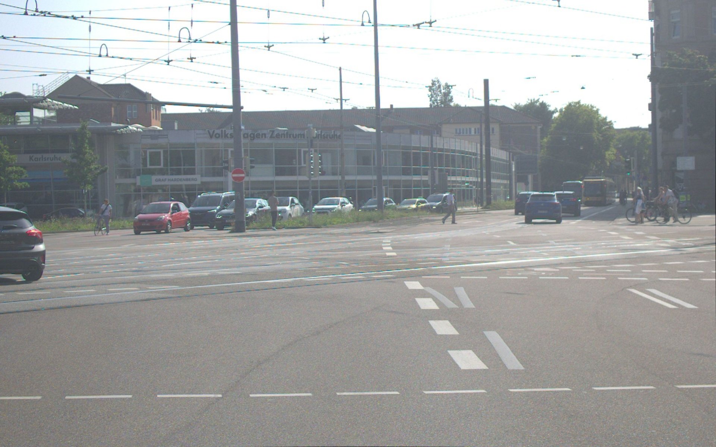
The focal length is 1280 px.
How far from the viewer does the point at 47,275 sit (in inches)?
928

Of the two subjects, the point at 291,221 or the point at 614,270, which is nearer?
the point at 614,270

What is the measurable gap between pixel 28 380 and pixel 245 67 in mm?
44202

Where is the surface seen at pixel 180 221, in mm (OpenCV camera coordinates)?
(-7999, 93, 58402)

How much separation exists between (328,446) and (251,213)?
4655cm

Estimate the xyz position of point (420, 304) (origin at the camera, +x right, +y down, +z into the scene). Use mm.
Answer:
(904, 1195, 17886)

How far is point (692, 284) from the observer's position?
21.5 m

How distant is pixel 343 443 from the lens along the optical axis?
7.88 meters

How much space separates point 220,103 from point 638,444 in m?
47.7

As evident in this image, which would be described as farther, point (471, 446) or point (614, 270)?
point (614, 270)

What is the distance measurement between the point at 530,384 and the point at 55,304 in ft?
30.0

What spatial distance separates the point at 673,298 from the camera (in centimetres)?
1875

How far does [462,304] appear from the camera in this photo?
17.8 m

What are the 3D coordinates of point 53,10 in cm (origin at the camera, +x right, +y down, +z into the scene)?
(-620, -426, 2623)

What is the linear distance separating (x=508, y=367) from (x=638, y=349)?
77.1 inches

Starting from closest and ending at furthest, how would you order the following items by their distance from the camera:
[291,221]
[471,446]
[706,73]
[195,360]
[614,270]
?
[471,446], [195,360], [614,270], [291,221], [706,73]

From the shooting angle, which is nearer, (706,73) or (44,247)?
(44,247)

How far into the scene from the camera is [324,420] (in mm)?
8924

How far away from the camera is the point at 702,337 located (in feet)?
46.8

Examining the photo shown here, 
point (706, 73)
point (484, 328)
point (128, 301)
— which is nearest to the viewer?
point (484, 328)

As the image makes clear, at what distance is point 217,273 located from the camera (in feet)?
80.5

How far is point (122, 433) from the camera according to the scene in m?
8.38

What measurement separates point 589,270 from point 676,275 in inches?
66.4
